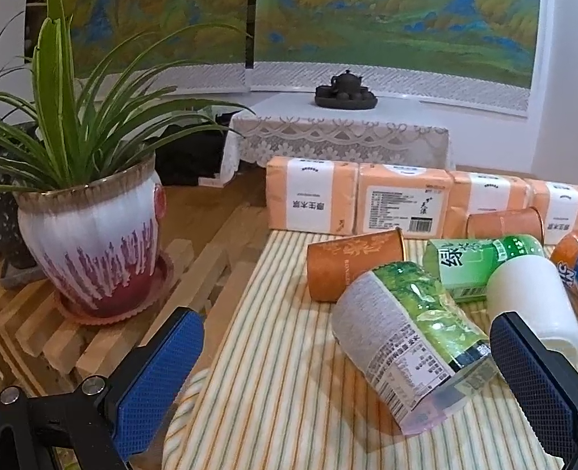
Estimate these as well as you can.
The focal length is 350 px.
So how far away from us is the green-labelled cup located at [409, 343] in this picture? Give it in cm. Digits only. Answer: 19
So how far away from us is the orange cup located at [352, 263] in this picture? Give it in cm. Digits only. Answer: 30
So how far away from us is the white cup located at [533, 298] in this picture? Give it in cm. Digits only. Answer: 21
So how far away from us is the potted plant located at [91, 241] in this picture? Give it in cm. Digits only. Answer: 26
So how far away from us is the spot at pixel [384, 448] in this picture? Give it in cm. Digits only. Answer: 19
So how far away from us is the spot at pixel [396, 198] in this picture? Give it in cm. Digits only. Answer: 41
